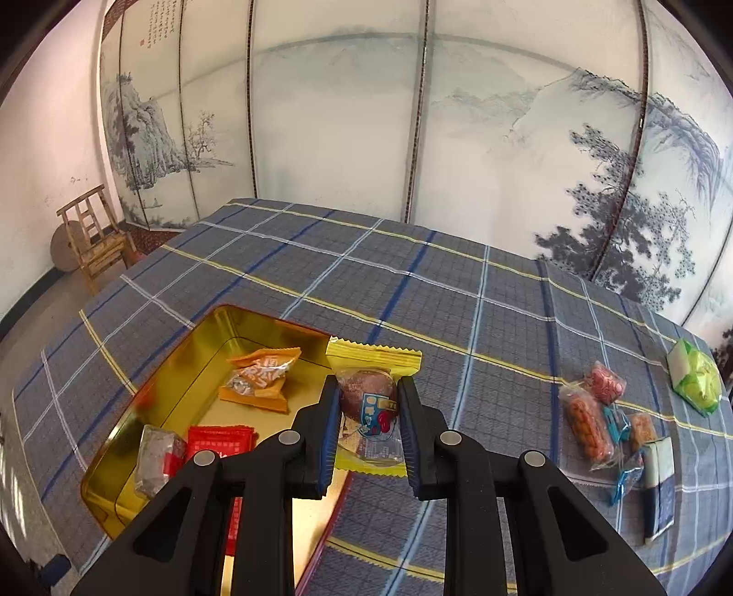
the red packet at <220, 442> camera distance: 7.2 in.
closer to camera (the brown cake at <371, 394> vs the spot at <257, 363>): The brown cake at <371, 394>.
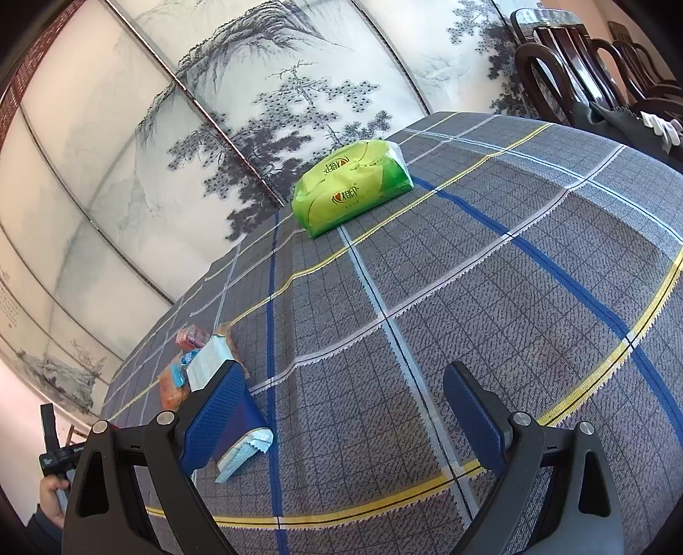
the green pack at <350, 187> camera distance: 10.4 in.
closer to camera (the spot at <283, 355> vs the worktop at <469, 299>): The worktop at <469, 299>.
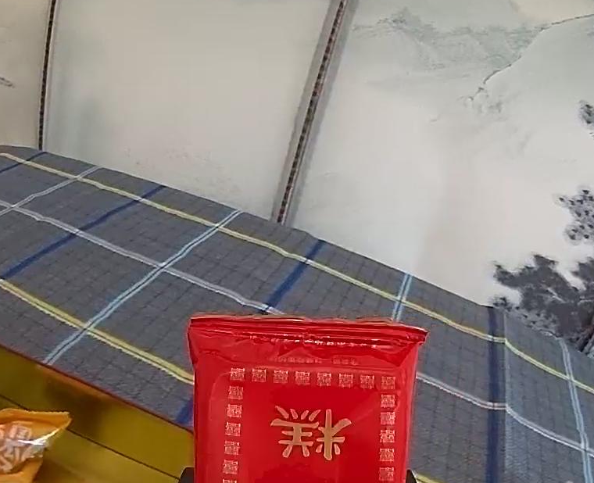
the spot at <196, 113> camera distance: 28.1 in.
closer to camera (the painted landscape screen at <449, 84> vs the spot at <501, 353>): The spot at <501, 353>.
